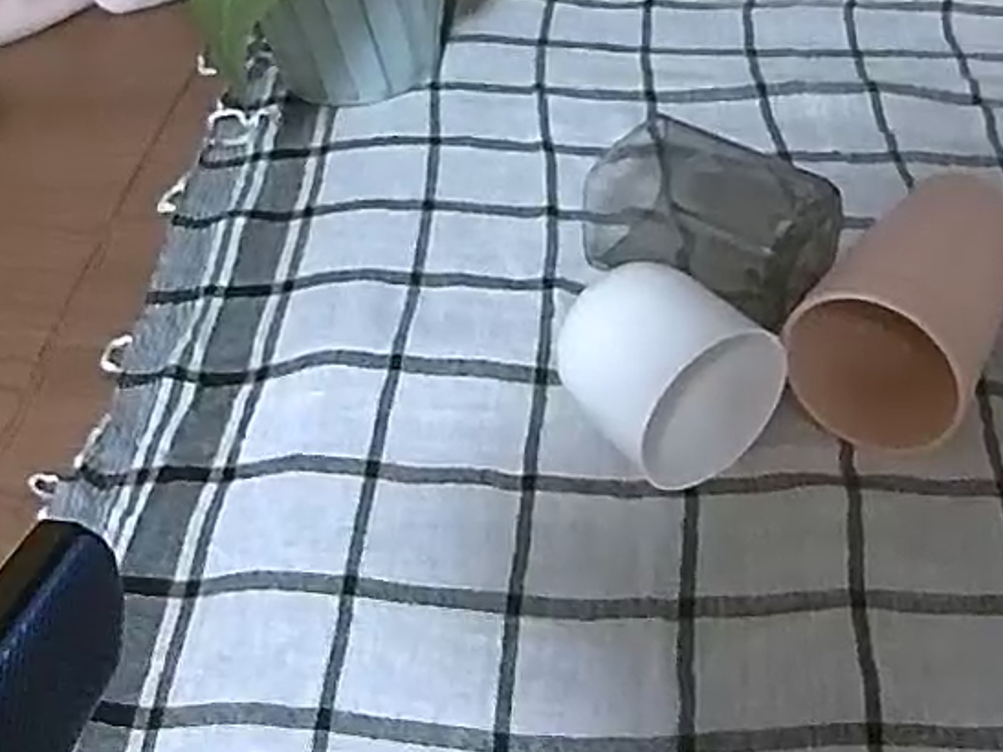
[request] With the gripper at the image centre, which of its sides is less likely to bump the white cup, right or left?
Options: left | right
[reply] left
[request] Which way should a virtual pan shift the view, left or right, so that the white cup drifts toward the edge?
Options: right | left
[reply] left
